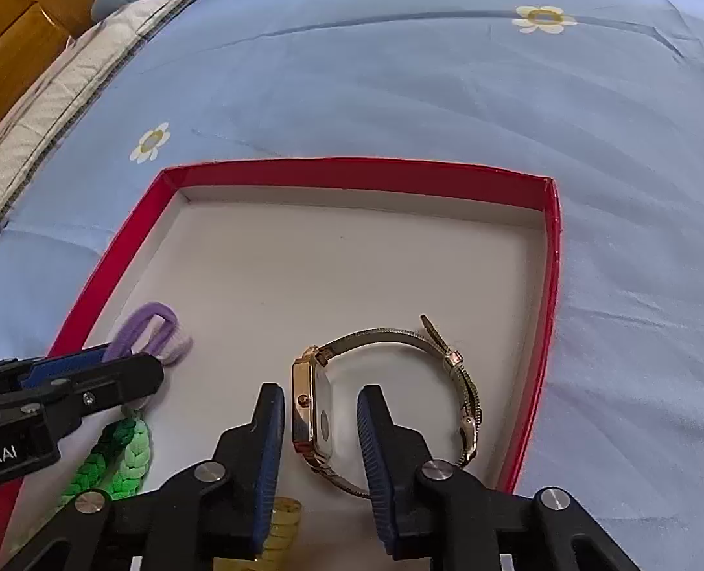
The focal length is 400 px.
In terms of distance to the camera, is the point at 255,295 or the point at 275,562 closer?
the point at 275,562

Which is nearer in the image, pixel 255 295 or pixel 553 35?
pixel 255 295

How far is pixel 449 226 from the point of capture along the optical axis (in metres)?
0.160

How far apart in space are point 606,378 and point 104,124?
50.1 centimetres

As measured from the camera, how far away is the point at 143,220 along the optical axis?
0.690ft

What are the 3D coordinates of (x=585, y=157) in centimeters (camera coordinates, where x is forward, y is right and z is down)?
(15.4, 10.8, -5.8)

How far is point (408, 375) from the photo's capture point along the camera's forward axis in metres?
0.136

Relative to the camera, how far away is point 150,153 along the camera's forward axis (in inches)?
11.15

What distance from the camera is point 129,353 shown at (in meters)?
0.157

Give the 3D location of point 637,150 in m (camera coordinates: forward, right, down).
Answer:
(0.145, 0.136, -0.063)

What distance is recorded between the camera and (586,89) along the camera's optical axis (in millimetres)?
170

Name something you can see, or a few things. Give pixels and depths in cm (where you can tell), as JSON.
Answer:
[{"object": "blue flowered sheet", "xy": [434, 75], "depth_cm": 21.1}, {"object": "gold watch", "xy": [324, 418], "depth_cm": 12.7}, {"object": "yellow translucent clip", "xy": [272, 548]}]

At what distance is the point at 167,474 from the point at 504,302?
0.497 ft

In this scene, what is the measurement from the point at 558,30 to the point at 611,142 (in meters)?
0.111

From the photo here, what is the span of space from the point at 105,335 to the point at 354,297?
0.147 metres

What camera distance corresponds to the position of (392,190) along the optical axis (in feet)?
0.552

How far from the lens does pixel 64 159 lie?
374mm
